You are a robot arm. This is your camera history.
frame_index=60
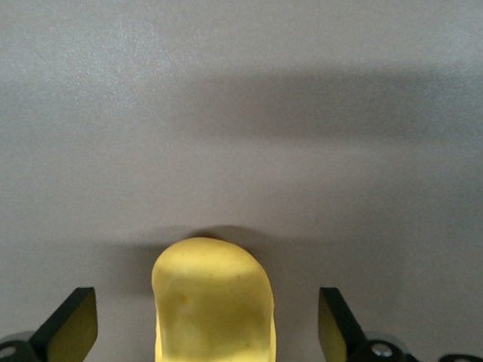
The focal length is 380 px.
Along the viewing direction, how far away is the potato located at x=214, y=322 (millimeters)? 152 mm
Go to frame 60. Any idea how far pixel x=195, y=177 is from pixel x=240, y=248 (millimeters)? 40 mm
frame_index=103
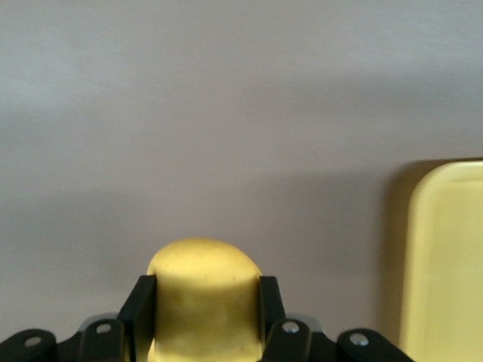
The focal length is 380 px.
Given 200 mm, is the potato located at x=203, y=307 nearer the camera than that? yep
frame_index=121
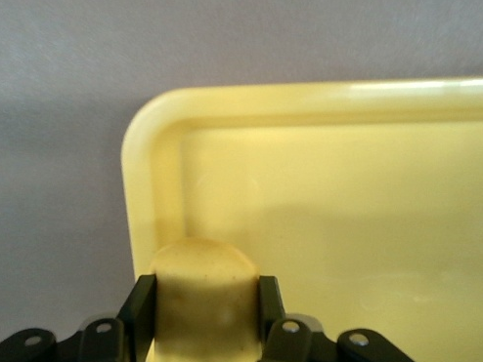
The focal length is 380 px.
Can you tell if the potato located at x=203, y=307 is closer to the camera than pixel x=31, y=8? yep
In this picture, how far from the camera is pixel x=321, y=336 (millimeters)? 122 mm
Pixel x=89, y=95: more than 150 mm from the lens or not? yep
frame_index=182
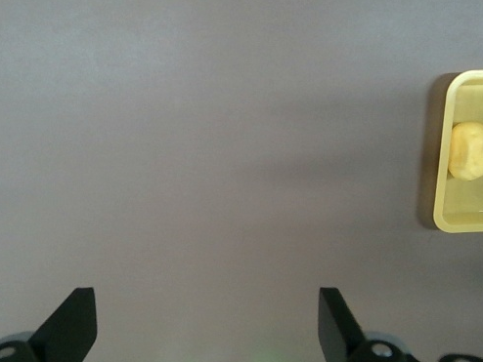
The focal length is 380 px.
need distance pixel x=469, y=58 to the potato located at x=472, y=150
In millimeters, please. 143 mm
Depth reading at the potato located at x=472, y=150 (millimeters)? 580 mm
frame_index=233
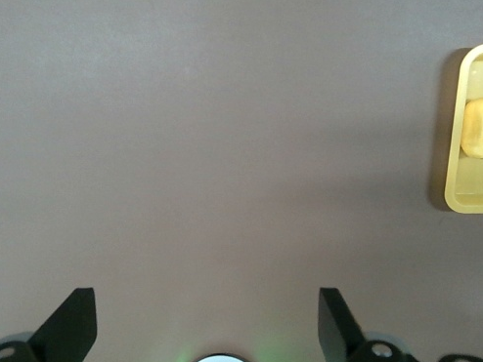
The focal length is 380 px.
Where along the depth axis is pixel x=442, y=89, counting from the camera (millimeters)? 590 mm
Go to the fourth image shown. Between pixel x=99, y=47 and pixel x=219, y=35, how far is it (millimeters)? 182 mm
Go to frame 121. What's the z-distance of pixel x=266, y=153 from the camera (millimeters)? 214 mm
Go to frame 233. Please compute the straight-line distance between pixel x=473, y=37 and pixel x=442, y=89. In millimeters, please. 85 mm
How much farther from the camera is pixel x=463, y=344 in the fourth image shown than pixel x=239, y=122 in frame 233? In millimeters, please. 108 mm
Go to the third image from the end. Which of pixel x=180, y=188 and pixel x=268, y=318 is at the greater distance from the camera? pixel x=180, y=188
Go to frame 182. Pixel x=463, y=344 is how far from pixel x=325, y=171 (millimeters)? 432 mm
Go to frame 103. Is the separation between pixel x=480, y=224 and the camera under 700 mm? yep
